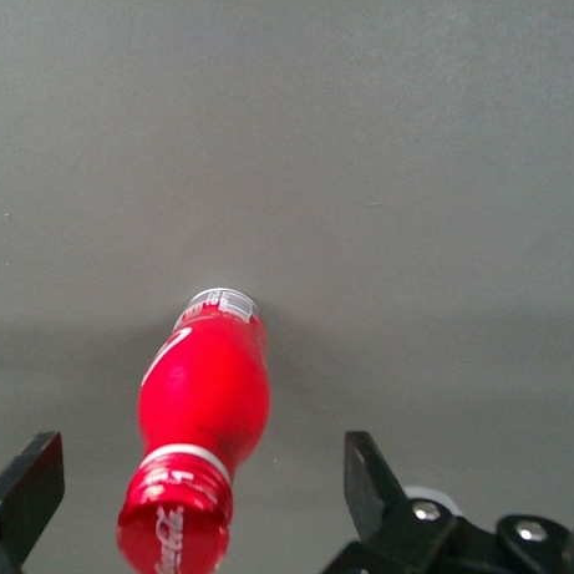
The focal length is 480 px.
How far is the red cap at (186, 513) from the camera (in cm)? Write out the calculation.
True size ~ 2.8 cm
Edges: (121, 513), (230, 513)
Size in the image = 230 - 121 = 109 px
Distance from the camera = focal length * true size / size in the image = 480 * 2.8 / 109 = 12.3 cm
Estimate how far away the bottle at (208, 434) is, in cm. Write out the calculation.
True size ~ 4.1 cm
Edges: (139, 423), (256, 443)
Size in the image = sqrt((256 - 139)**2 + (443 - 423)**2) = 119 px
Distance from the camera = focal length * true size / size in the image = 480 * 4.1 / 119 = 16.5 cm
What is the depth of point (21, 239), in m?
0.294
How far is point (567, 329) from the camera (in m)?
0.296
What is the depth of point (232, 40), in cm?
27.2
